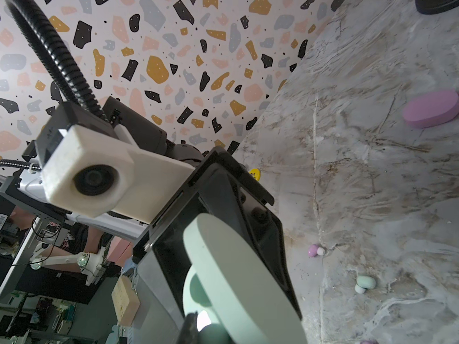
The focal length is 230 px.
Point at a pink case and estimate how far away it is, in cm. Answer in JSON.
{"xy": [432, 109], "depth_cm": 32.1}
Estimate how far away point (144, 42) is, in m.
0.61
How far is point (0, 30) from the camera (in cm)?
53.1
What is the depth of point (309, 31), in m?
0.70
